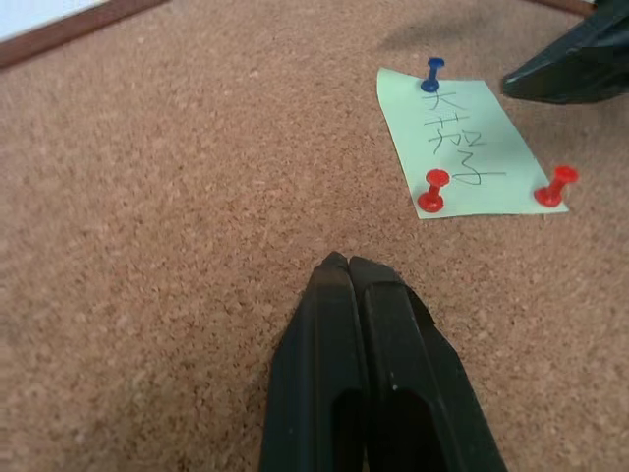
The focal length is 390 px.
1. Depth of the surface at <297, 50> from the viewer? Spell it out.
Seven inches
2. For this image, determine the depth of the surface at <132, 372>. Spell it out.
Three inches
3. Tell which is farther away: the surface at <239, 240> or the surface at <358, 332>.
The surface at <239, 240>
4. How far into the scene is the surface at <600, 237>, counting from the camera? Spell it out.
Five inches
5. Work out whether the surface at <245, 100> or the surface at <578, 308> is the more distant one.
The surface at <245, 100>
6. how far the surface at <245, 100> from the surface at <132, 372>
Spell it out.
Four inches
